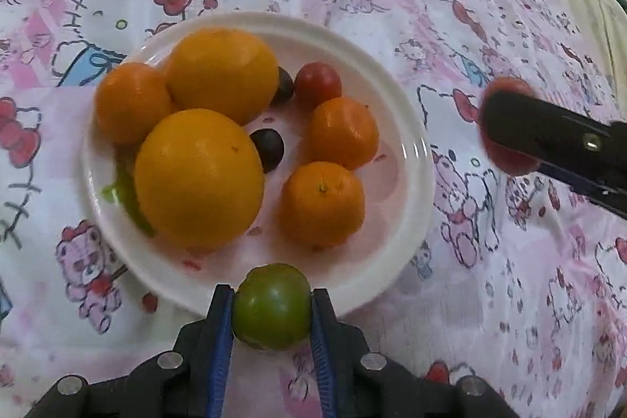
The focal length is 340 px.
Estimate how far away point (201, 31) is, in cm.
16.1
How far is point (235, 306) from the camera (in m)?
0.111
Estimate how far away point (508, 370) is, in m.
0.169
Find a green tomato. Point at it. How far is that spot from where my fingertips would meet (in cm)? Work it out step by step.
Where the fingertips would meet: at (269, 301), depth ≈ 13.1 cm
Green tomato: at (272, 314), depth ≈ 10.5 cm
Forward = object depth − fingertip depth = 10.5 − 13.1 = -2.6 cm
Right of the fingertips ≈ 0.1 cm
Down from the fingertips ≈ -0.3 cm
Total distance = √(forward² + right² + down²) = √((-2.6)² + 0.1² + (-0.3)²) = 2.6 cm
